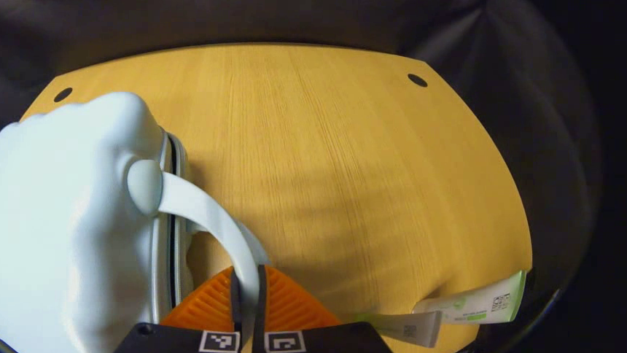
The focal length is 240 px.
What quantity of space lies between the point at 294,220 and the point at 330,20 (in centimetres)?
49.8

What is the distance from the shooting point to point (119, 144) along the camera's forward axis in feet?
0.35

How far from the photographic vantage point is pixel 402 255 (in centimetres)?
26.1

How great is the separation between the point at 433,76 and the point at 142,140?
71.1 centimetres

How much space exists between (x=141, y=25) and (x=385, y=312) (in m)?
0.70

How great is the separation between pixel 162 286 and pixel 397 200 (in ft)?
0.93

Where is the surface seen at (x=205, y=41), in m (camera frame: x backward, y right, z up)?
(-0.402, -0.221, 0.352)

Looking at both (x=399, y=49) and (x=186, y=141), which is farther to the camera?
(x=399, y=49)

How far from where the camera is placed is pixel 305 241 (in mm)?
245

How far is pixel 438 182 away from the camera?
33.8 cm

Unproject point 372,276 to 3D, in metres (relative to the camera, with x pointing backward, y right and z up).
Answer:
(-0.239, 0.074, -0.127)

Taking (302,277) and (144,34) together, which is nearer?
(302,277)

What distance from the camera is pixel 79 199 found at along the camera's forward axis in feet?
0.25

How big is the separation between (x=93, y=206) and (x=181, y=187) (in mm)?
60

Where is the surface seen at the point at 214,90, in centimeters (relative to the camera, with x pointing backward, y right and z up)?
(-34.6, -16.1, 17.0)

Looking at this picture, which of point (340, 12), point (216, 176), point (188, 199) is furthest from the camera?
point (340, 12)

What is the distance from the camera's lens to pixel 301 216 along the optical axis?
260mm

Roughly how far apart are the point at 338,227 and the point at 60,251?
0.26 m

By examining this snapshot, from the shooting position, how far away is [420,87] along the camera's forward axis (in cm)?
49.5

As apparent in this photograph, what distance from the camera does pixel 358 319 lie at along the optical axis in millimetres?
205

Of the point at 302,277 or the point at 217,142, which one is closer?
the point at 302,277

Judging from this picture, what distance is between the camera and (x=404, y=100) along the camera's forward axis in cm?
43.9

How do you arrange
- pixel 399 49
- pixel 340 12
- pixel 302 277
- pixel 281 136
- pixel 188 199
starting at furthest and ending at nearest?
pixel 399 49
pixel 340 12
pixel 281 136
pixel 302 277
pixel 188 199
